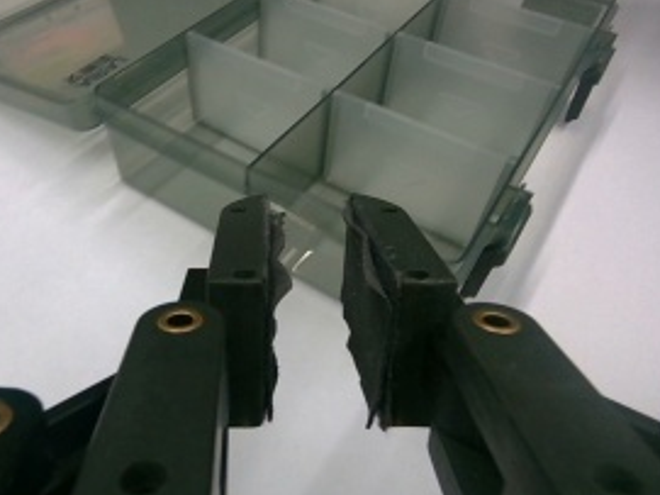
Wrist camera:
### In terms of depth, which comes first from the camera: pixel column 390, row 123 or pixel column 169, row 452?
Pixel column 169, row 452.

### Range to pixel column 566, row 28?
22.4 cm.

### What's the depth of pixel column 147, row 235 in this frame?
18.3 cm.

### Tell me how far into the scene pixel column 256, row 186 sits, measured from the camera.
15.2 cm.

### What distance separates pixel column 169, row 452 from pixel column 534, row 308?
15.5 cm.

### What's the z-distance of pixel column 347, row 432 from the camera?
14.6 cm.

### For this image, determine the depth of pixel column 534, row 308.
18.1 cm.

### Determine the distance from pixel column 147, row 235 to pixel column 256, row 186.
5.5 cm.

